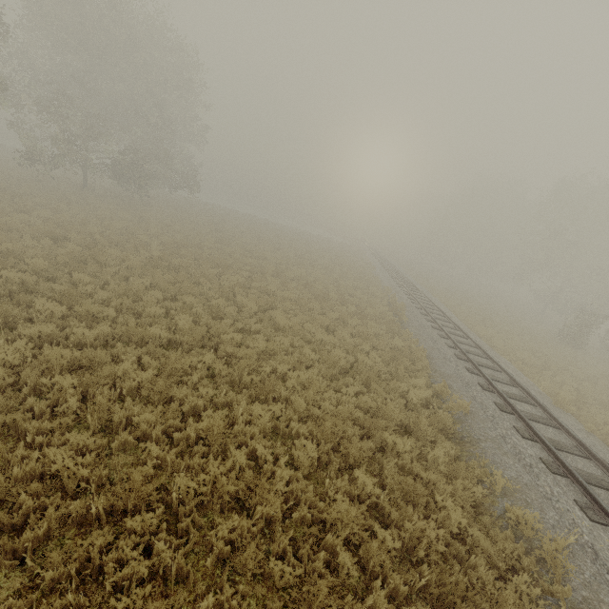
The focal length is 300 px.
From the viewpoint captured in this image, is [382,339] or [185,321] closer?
[185,321]

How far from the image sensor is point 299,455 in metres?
6.20

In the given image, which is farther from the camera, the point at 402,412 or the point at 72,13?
the point at 72,13

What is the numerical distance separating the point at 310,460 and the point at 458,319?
61.7ft

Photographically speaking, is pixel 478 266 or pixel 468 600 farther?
pixel 478 266

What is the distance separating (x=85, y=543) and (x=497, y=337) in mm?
22847

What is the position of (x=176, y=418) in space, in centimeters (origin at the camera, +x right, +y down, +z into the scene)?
(-265, 235, 630)

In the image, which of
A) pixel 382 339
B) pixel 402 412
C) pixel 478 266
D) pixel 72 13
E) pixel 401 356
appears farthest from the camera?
pixel 478 266

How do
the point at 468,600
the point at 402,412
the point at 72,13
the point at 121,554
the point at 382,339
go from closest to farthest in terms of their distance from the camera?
the point at 121,554, the point at 468,600, the point at 402,412, the point at 382,339, the point at 72,13

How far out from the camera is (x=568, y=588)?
15.8 ft

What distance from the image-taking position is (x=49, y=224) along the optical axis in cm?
1475

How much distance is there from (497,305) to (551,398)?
2392cm

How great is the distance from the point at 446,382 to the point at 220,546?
30.7ft

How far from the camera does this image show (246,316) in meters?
12.0

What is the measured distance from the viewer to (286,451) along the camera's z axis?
657 centimetres

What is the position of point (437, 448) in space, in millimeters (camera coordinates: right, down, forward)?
(3356, 3645, 7699)

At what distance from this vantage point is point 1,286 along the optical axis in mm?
8984

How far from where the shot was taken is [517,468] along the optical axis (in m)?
7.49
